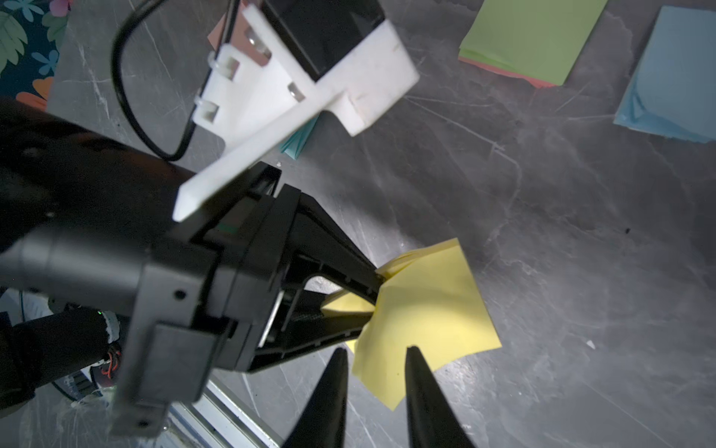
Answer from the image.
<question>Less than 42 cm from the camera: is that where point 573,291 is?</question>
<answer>yes</answer>
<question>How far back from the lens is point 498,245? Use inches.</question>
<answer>around 7.6 in</answer>
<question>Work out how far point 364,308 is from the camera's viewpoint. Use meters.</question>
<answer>around 0.130 m</answer>
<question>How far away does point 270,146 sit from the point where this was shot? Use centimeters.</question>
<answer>around 8.2 cm</answer>
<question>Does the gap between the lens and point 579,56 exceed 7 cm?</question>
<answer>yes</answer>
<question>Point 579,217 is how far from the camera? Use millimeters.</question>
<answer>around 178 mm</answer>
